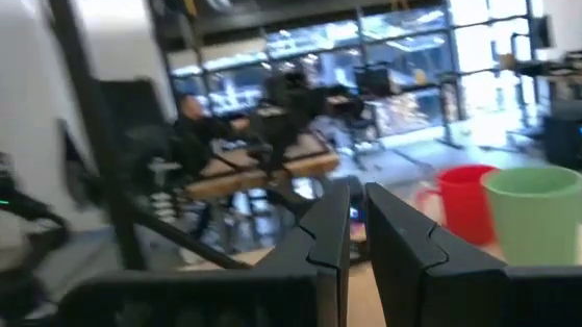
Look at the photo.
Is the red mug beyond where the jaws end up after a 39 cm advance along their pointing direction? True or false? false
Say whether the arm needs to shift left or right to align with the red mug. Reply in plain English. Confirmed: right.
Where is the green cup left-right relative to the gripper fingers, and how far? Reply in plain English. For the green cup: 17.2 cm right.
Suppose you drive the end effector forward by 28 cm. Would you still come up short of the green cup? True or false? false
